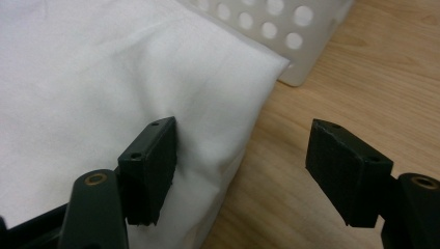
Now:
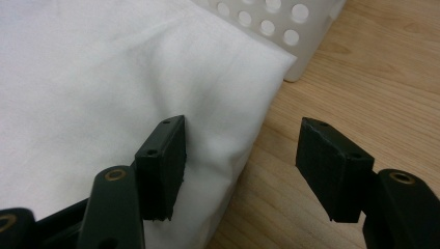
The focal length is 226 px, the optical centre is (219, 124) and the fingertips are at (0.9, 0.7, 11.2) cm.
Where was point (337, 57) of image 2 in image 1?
[353, 49]
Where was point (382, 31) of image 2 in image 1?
[399, 24]
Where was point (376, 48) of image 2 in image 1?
[393, 40]
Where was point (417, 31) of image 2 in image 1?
[435, 23]
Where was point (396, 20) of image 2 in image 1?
[413, 12]
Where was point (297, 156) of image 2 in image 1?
[307, 158]
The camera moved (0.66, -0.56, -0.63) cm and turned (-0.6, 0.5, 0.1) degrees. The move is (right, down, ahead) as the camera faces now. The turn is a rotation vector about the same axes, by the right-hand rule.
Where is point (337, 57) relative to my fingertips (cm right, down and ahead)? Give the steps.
Match in image 1: (353, 49)
Lens distortion: small
With the camera's turn undone = (353, 49) rotated by (0.6, -0.5, -0.1) degrees = (351, 47)
Disparity in x = 351 − 337 = 14 px
Pixels from centre = 351 − 219 = 132 px
Depth = (focal length × move right − pixels from centre × move ahead) ÷ disparity = (226 × 0.66 − 132 × (-0.63)) ÷ 14 = (149.16 − (-83.16)) ÷ 14 = 232.32 ÷ 14 = 16.6 cm
Right of the camera = (x − centre x) × depth ÷ focal length = (337 − 219) × 16.6 ÷ 226 = 8.7 cm
Down from the camera = (y − centre y) × depth ÷ focal length = (57 − 124) × 16.6 ÷ 226 = -4.9 cm
Offset = (right, down, depth) − fingertips = (8.7, -4.9, 16.6) − (0.9, 0.7, 11.2) = (7.8, -5.6, 5.4) cm
Between the fingers? no
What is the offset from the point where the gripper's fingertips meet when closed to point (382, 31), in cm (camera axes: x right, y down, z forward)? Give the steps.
Match in image 1: (399, 24)
Lens distortion: small
With the camera's turn undone = (399, 24) rotated by (0.6, -0.5, -0.1) degrees = (396, 22)
Disparity in x = 396 − 382 = 14 px
Pixels from centre = 396 − 219 = 177 px
Depth = (focal length × move right − pixels from centre × move ahead) ÷ disparity = (226 × 0.66 − 177 × (-0.63)) ÷ 14 = (149.16 − (-111.51)) ÷ 14 = 260.67 ÷ 14 = 18.6 cm
Right of the camera = (x − centre x) × depth ÷ focal length = (382 − 219) × 18.6 ÷ 226 = 13.4 cm
Down from the camera = (y − centre y) × depth ÷ focal length = (31 − 124) × 18.6 ÷ 226 = -7.7 cm
Offset = (right, down, depth) − fingertips = (13.4, -7.7, 18.6) − (0.9, 0.7, 11.2) = (12.5, -8.4, 7.4) cm
Between the fingers? no
